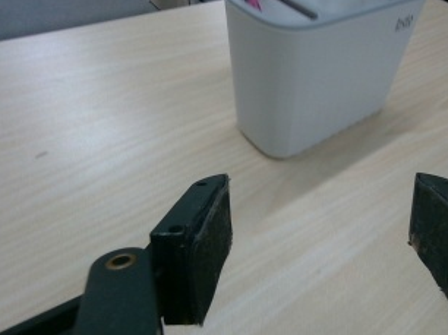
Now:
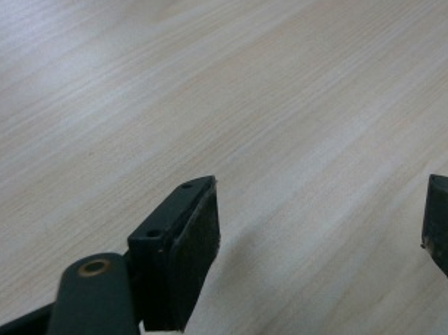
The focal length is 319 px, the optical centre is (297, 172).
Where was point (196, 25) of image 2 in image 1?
[284, 242]
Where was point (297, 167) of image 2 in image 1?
out of view
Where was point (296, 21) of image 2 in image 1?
[367, 250]
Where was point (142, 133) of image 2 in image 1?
out of view
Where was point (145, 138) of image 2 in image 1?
out of view
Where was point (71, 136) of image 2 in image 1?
out of view
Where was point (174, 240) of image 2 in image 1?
on the gripper
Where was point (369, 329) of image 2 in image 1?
out of view
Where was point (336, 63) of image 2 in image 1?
[402, 303]
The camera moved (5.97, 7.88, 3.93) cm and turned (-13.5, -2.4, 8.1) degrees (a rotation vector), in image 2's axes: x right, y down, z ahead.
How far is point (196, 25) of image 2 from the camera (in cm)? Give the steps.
Same point in image 1: (284, 242)
Lens distortion: small
Corrected for the turn = (284, 242) rotated by (13.5, 2.4, -8.1) degrees = (302, 166)
Parallax in y = 166 − 25 = 141 px
Pixels from centre = 166 − 172 = -6 px
Depth = (focal length × move down − pixels from centre × move ahead) ÷ parallax = (319 × 7.88 − (-6) × 3.93) ÷ 141 = (2513.72 − (-23.58)) ÷ 141 = 2537.3 ÷ 141 = 18.0 cm
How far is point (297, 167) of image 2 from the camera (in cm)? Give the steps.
Same point in image 1: out of view, so can't triangulate
Depth ≈ 13.4 cm
